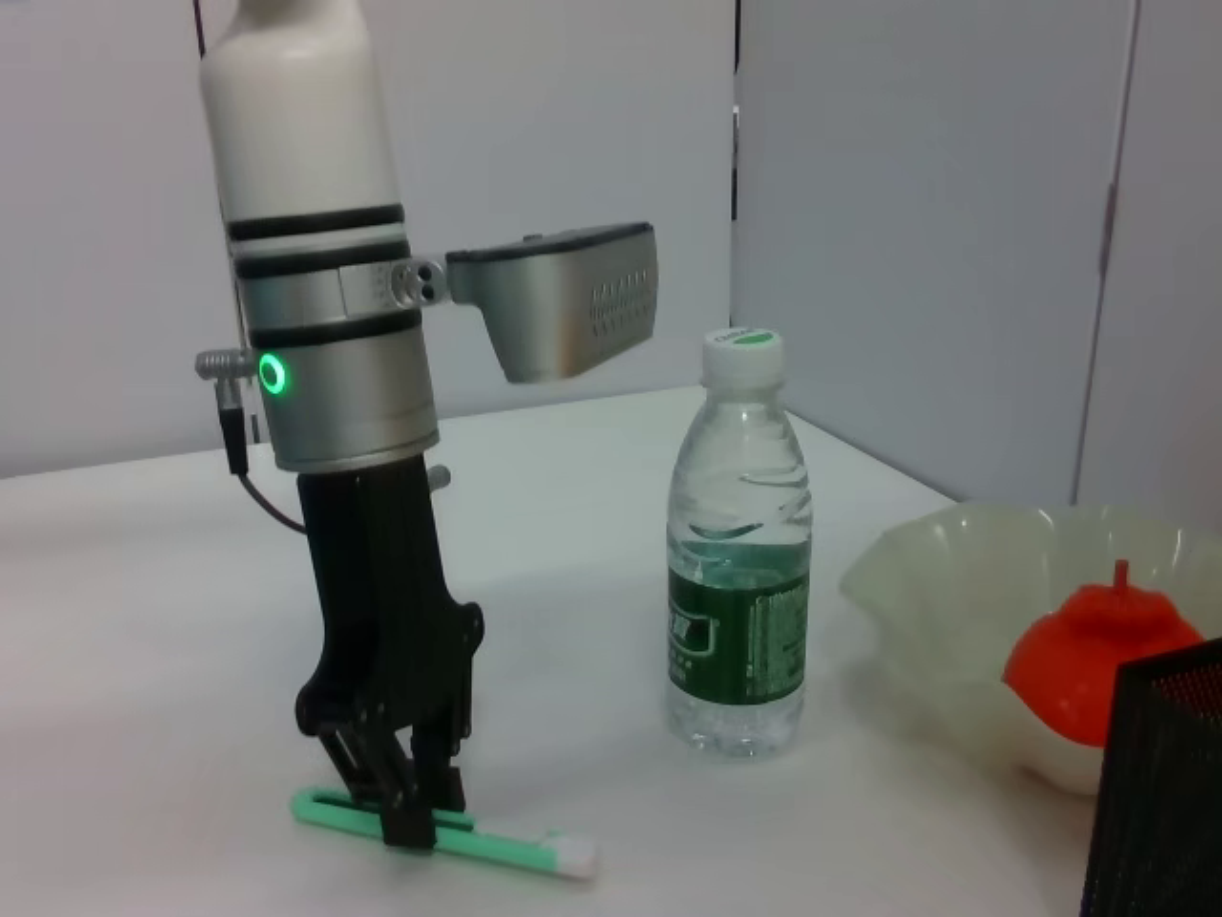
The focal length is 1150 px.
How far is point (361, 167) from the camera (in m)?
0.36
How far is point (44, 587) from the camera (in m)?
0.67
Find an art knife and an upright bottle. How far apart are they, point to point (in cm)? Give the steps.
Art knife: at (449, 837), depth ≈ 43.8 cm
Upright bottle: at (739, 545), depth ≈ 45.9 cm
Difference across the image ≈ 15.6 cm
Depth difference = 45.9 − 43.8 = 2.1 cm
Total distance = √(difference across the image² + depth difference²) = √(15.6² + 2.1²) = 15.7 cm
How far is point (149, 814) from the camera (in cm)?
46.8
